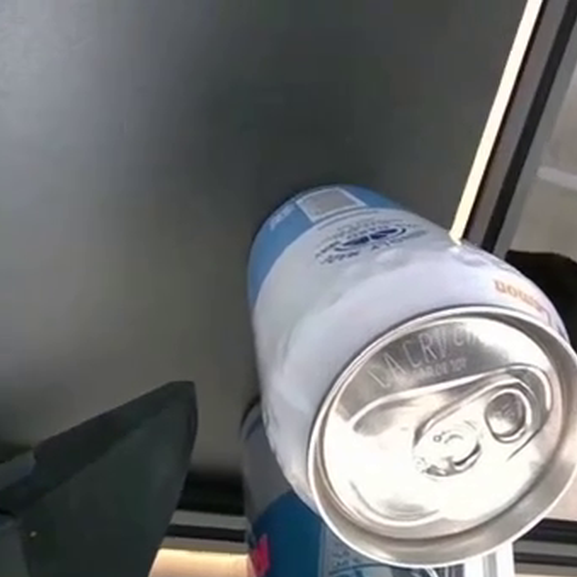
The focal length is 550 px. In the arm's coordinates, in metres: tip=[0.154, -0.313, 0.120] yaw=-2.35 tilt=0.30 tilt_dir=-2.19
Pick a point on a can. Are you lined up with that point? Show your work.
Can: pixel (424, 380)
Going straight down, the gripper lands at: (395, 407)
Error right in the picture ≈ 0.002 m
Error up in the picture ≈ 0.009 m
Picture right, in the arm's axes = (cos(yaw), sin(yaw)) = (cos(-2.35), sin(-2.35)) = (-0.703, -0.711)
Picture up, in the arm's axes = (-sin(yaw), cos(yaw)) = (0.711, -0.703)
Move = error right × picture right + error up × picture up = 0.002 × (-0.703, -0.711) + 0.009 × (0.711, -0.703) = (0.005, -0.008) m
New position = tip + move = (0.154, -0.313) + (0.005, -0.008) = (0.159, -0.321) m
Distance to move = √(0.005² + (-0.008)²) = 0.009 m
Lined up (within 0.02 m)? 0.009 < 0.02, so yes
